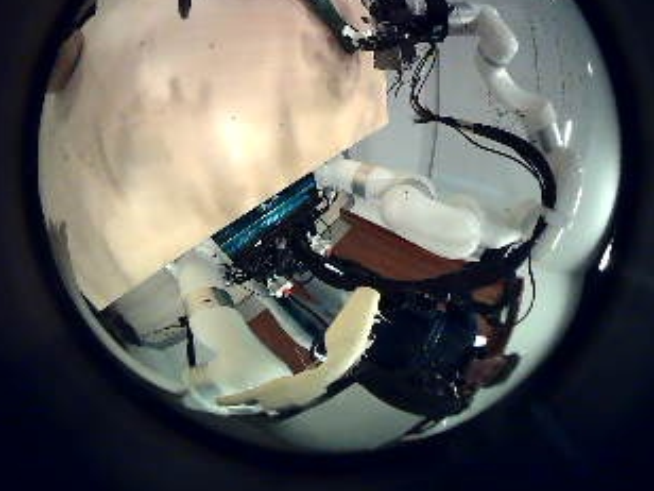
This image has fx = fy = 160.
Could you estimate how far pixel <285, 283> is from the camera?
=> The depth is 64.5 cm.
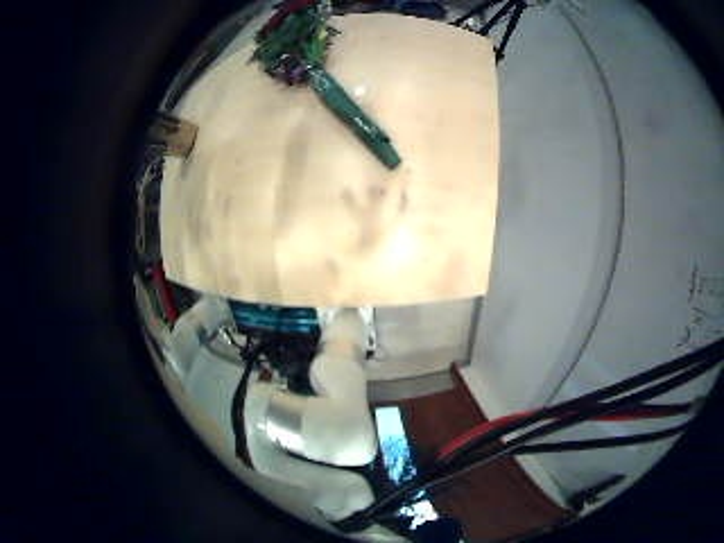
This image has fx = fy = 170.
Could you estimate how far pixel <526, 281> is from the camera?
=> The depth is 82.4 cm.
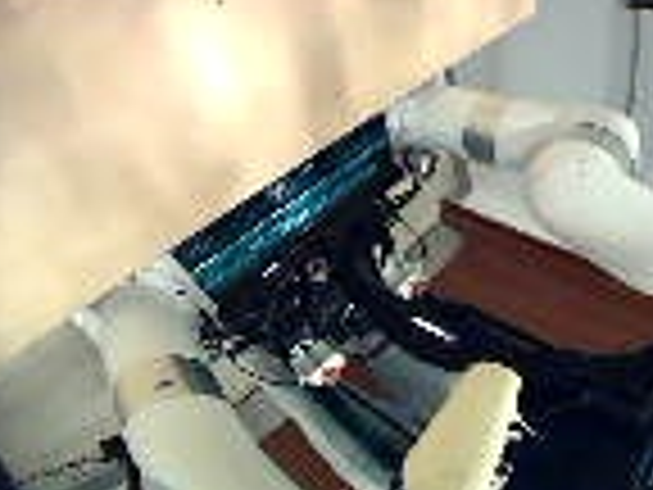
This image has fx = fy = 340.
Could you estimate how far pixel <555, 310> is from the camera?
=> The depth is 136.0 cm.
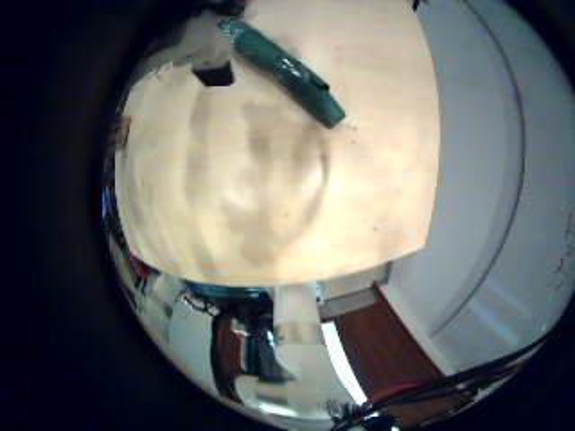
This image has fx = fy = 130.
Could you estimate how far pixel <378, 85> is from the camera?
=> The depth is 19.0 cm.
